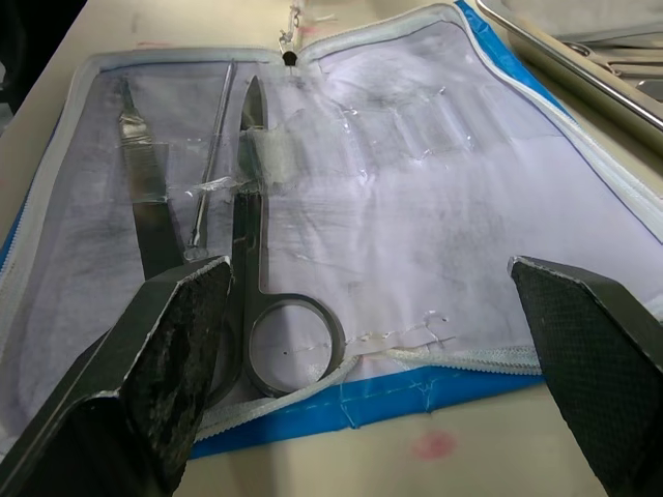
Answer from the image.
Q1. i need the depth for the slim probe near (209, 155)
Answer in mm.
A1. ~132 millimetres.

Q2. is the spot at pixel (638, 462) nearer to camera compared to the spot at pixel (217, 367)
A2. Yes.

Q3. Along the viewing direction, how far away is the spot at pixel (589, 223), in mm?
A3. ~114 millimetres.

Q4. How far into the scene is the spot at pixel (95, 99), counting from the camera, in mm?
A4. ~150 millimetres.

